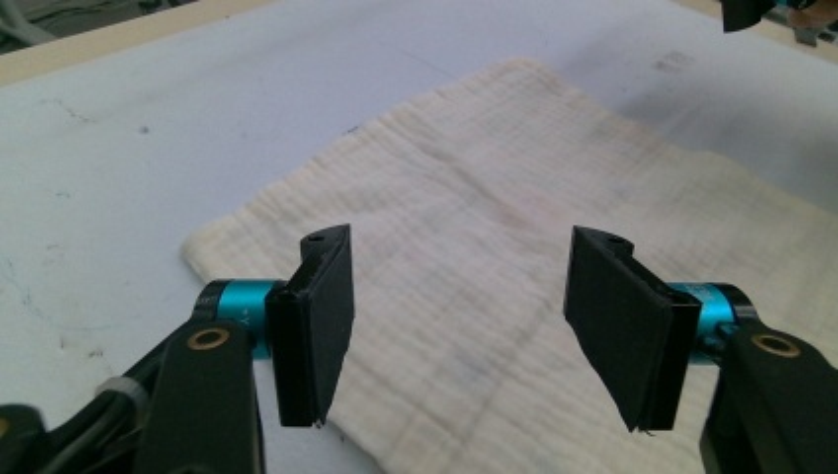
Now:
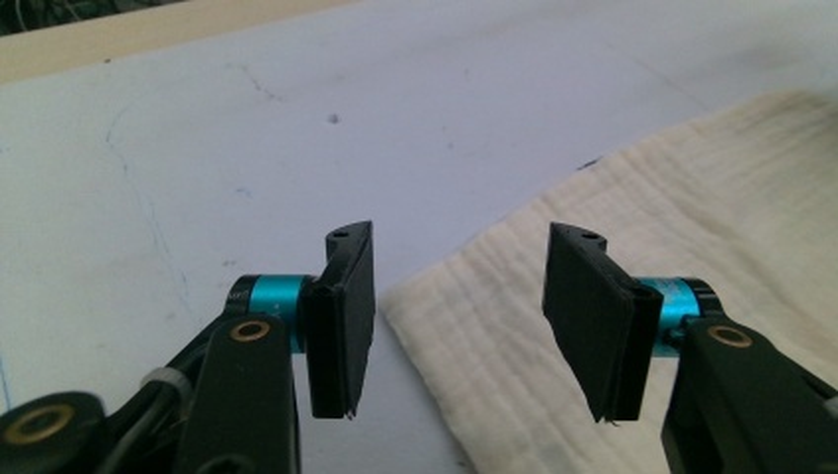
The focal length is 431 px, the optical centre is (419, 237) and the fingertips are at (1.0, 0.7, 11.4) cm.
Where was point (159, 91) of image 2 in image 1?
out of view
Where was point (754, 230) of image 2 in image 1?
[472, 155]
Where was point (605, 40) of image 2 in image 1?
[377, 38]
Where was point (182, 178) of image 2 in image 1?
[3, 193]
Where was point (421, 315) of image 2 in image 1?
[210, 250]
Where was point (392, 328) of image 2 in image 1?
[188, 263]
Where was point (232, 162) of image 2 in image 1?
[51, 175]
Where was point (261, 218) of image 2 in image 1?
[81, 211]
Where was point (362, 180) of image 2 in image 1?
[168, 171]
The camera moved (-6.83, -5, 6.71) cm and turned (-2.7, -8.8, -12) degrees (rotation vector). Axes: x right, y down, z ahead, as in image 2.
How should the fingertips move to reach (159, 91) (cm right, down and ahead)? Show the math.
In image 1: out of view, so can't triangulate
Estimated depth ≈ 21.2 cm
Right of the camera ≈ -13.0 cm
Down from the camera ≈ -7.2 cm
From the fingertips = (right, down, depth) - fingertips = (-13.0, -7.2, 21.2) - (1.0, 0.7, 11.4) = (-14.0, -7.9, 9.8) cm
Between the fingers? no
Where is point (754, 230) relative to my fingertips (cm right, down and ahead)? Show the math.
In image 1: (472, 155)
Lens distortion: small
Corrected for the turn = (472, 155) rotated by (2.7, 8.8, 12) degrees = (561, 151)
Disparity in x = 561 - 754 = -193 px
Pixels from centre = 561 - 419 = 142 px
Depth = (focal length · move right - pixels from centre · move ahead) / disparity = (431 · (-6.83) - 142 · 6.71) / (-193) = (-2943.73 - 952.82) / (-193) = -3896.55 / (-193) = 20.2 cm
Right of the camera ≈ 15.9 cm
Down from the camera ≈ -0.3 cm
From the fingertips = (right, down, depth) - fingertips = (15.9, -0.3, 20.2) - (1.0, 0.7, 11.4) = (14.9, -1.0, 8.8) cm
Between the fingers? no
